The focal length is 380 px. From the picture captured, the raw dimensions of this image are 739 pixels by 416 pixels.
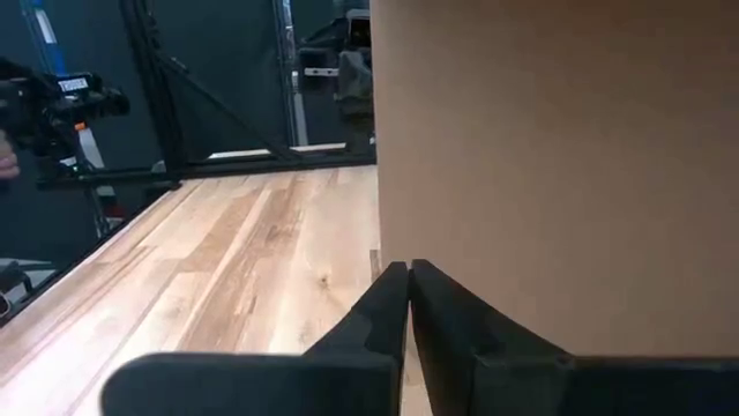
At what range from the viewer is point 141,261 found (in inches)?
18.52

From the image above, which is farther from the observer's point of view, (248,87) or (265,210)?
(248,87)

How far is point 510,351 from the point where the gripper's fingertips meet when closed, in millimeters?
53

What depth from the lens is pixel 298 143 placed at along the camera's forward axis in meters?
0.802

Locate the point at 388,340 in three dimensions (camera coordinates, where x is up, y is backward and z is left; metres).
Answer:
(-0.021, -0.061, -0.003)

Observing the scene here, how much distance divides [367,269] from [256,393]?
0.387m

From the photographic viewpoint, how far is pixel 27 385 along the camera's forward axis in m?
0.297

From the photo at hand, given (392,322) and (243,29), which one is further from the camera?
(243,29)

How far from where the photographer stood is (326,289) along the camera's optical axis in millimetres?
391

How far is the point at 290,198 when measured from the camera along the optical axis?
63.9 centimetres

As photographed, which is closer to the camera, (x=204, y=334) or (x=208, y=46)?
(x=204, y=334)

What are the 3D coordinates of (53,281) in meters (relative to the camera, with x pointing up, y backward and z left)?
(-0.085, -0.438, 0.374)

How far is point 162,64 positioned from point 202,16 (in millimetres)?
122

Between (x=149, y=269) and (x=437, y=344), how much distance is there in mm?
470

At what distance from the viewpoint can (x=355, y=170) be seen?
0.753 metres

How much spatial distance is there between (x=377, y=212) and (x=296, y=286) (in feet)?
0.662

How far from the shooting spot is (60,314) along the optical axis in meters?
0.380

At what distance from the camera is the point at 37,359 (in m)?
0.322

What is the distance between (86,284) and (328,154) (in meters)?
0.468

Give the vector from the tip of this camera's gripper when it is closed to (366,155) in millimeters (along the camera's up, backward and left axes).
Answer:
(129, -655, 17)

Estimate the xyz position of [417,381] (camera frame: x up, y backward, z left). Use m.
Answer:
(-0.127, -0.275, -0.035)

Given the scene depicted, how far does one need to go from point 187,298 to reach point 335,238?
0.187 m

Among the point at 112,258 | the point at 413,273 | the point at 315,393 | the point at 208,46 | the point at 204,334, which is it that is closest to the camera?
the point at 315,393

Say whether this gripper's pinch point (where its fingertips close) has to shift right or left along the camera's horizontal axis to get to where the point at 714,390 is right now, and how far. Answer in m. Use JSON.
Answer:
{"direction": "right", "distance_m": 0.021}

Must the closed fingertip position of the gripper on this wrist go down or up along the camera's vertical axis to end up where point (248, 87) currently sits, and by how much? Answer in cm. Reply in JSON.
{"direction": "up", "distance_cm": 27.1}

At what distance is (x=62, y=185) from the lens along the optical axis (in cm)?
73.9

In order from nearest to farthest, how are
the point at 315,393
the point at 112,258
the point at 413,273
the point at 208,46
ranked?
the point at 315,393 < the point at 413,273 < the point at 112,258 < the point at 208,46
